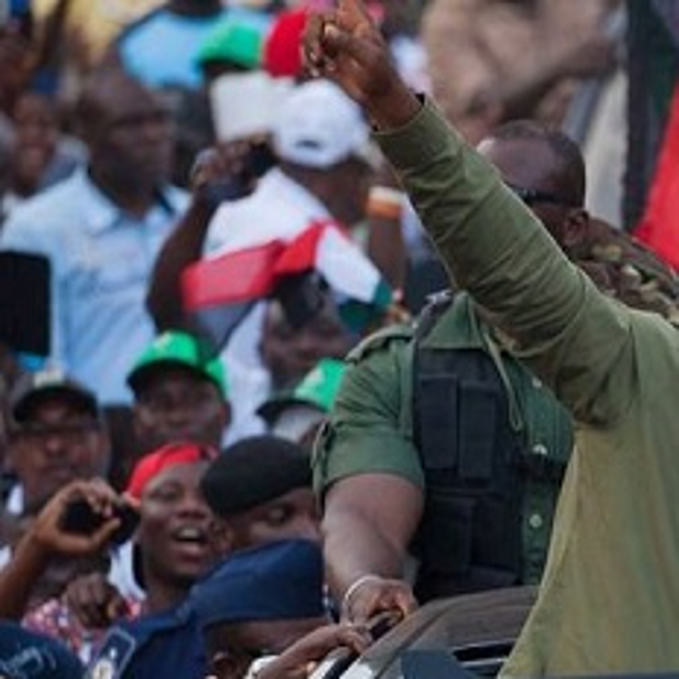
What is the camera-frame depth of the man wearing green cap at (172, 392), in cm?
2140.6
